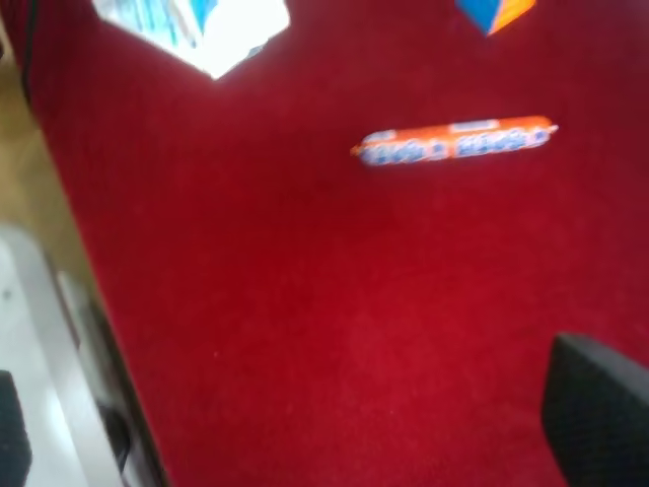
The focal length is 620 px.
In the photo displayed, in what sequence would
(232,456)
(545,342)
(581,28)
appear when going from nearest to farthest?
(232,456) → (545,342) → (581,28)

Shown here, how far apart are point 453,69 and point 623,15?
0.601 feet

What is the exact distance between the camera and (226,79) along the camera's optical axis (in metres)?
0.553

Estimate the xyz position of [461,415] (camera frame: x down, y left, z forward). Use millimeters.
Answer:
(121, -100, 476)

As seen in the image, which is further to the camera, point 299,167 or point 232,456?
point 299,167

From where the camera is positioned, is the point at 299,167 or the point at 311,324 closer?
the point at 311,324

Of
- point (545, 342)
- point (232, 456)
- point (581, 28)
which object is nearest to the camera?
point (232, 456)

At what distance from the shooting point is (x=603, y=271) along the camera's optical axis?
52.1cm

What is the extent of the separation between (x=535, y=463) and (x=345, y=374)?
0.156 m

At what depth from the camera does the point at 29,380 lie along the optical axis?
2.031 ft

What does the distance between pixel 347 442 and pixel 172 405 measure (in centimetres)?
13.3

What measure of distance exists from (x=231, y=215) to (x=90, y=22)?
224 mm

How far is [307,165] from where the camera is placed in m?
0.533

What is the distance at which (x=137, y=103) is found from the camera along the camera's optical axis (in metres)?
0.539

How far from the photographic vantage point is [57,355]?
63.1 cm

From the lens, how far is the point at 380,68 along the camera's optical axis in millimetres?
568

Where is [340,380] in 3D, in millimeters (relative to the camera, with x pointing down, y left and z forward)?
(96, -7, 478)

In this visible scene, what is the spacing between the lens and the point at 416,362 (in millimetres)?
487

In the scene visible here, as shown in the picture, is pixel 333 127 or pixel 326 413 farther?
pixel 333 127

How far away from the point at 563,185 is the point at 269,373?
0.982 ft

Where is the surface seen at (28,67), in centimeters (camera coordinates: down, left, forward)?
(-16.4, 26.2, 54.4)

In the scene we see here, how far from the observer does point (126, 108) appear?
21.14 inches

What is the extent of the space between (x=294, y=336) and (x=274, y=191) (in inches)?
4.91
